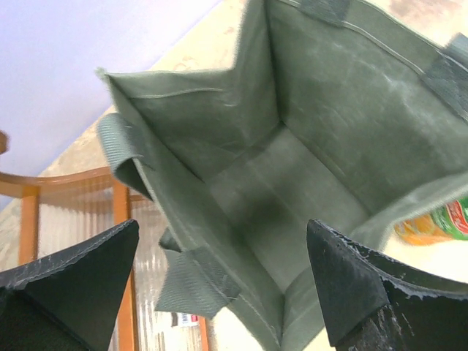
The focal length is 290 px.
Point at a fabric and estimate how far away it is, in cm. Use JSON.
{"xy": [327, 126], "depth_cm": 37.2}
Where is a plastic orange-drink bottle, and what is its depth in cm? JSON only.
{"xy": [446, 223], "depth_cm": 29.5}
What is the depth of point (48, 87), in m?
0.472
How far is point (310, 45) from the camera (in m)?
0.271
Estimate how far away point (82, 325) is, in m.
0.094
